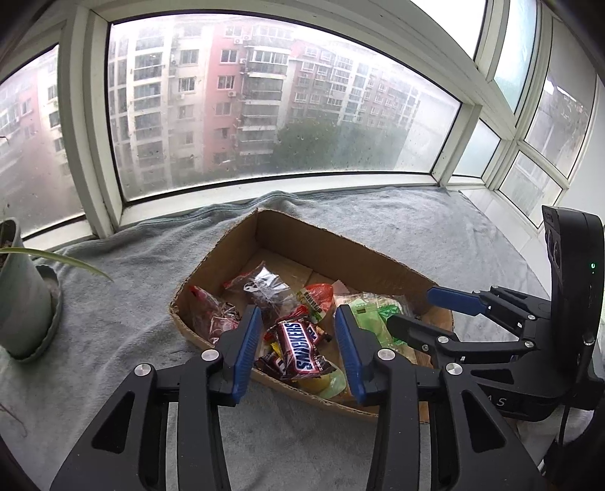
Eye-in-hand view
Query: Which is more close to camera, the point at (446, 302) or the point at (144, 326)? Use a full sentence.
Result: Between the point at (446, 302) and the point at (144, 326), the one that comes first in depth is the point at (446, 302).
Query: For the point at (156, 271) and the point at (317, 203), whose distance to the camera is larger? Use a full sentence.
Result: Of the point at (156, 271) and the point at (317, 203), the one with the larger depth is the point at (317, 203).
Query: what is distance of the point at (408, 329) to the camera
Use m. Use a full sentence.
Result: The distance from the camera to the point at (408, 329) comes out to 0.135 m.
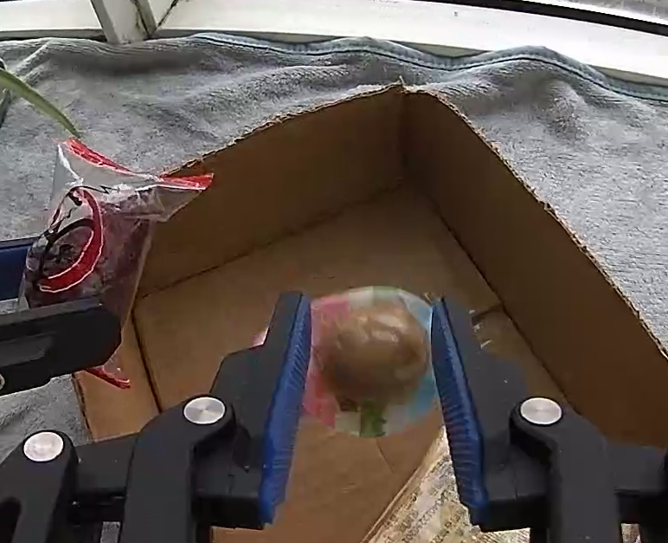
Query: Which is more close to camera, the point at (151, 28) or the point at (601, 335)? Use a full sentence.
Result: Between the point at (151, 28) and the point at (601, 335), the one that comes first in depth is the point at (601, 335).
Query: For the point at (613, 35) and the point at (237, 195), whose distance to the camera is larger? Use a full sentence.
Result: Of the point at (613, 35) and the point at (237, 195), the one with the larger depth is the point at (613, 35).
Query: what is distance of the point at (557, 68) to the camera
Use m. Use a full sentence.
Result: The distance from the camera to the point at (557, 68) comes out to 0.269 m.
